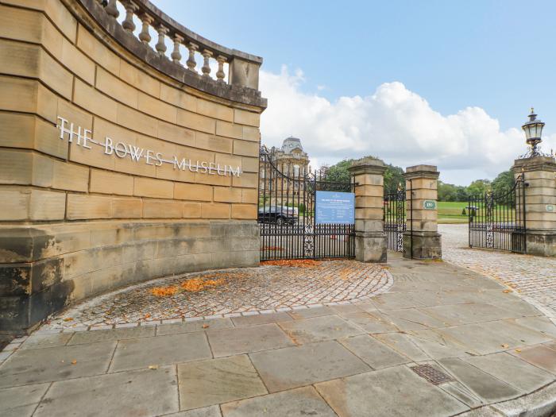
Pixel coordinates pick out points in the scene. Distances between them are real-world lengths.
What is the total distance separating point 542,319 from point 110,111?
8.34 metres

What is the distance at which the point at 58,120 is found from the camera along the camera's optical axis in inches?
171

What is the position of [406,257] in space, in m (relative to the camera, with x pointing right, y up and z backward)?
(4.95, -1.90, -11.22)

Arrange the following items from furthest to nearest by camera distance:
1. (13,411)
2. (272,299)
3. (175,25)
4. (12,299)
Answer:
(175,25), (272,299), (12,299), (13,411)

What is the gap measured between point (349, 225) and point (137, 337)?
26.0 ft

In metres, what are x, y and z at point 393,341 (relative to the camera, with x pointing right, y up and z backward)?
(1.46, -1.68, -3.67)

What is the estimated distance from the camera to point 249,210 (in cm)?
830

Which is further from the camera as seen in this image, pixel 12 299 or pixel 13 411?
pixel 12 299

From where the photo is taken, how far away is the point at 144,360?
3057 mm

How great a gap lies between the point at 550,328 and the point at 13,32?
8.65 meters

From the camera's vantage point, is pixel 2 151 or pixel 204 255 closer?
pixel 2 151

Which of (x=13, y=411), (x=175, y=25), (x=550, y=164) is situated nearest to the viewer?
(x=13, y=411)

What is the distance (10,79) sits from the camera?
150 inches

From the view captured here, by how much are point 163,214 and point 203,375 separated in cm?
460

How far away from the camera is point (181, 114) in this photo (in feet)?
23.4

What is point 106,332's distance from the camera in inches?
147

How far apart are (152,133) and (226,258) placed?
3624 millimetres

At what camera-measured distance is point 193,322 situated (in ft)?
13.6

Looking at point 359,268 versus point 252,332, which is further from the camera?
point 359,268

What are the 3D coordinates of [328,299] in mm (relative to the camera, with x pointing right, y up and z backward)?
(939, -1685, -5410)

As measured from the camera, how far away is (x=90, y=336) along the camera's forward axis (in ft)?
11.9

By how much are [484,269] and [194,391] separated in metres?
9.37

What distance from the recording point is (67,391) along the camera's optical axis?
8.27ft
